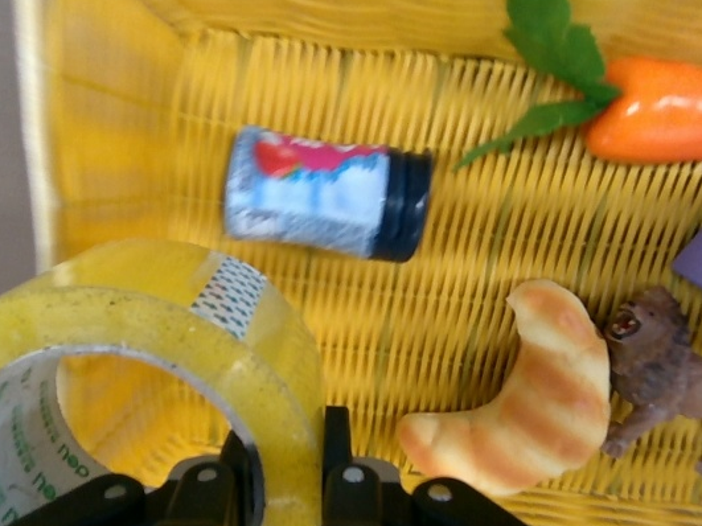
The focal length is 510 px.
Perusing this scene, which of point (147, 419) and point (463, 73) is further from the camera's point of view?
point (147, 419)

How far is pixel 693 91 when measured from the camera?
0.201 m

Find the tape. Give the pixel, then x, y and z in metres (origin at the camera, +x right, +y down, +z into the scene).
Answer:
(115,395), at (-0.114, 0.065, 0.244)

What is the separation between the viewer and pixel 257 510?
130 mm

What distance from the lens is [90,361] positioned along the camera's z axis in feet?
0.728

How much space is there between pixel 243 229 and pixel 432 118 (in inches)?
4.01

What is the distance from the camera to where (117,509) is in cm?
10.3

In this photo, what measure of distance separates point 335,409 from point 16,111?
215 millimetres

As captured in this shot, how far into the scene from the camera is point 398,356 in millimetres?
273

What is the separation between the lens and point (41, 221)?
189 millimetres

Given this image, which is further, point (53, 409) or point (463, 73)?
point (463, 73)

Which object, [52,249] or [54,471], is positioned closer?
[54,471]

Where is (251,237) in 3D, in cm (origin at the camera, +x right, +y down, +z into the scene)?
(-4.1, -1.1, 21.2)

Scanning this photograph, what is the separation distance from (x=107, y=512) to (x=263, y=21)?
0.615ft

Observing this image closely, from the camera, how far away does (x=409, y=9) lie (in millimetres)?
196

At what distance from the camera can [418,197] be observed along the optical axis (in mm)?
201

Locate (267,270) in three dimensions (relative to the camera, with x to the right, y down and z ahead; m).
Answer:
(-0.042, 0.004, 0.258)

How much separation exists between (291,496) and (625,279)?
0.675ft
